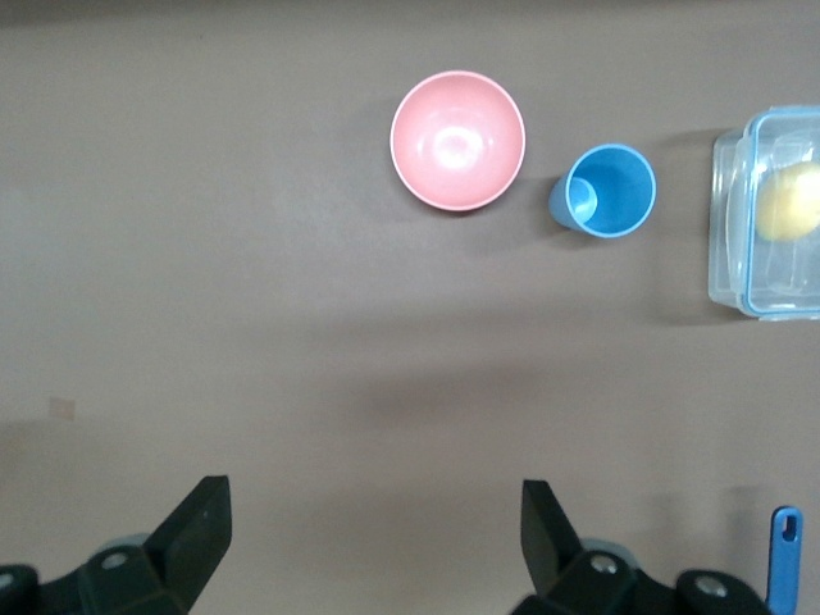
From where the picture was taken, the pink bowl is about 0.533 m away.
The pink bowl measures 0.135 m across.
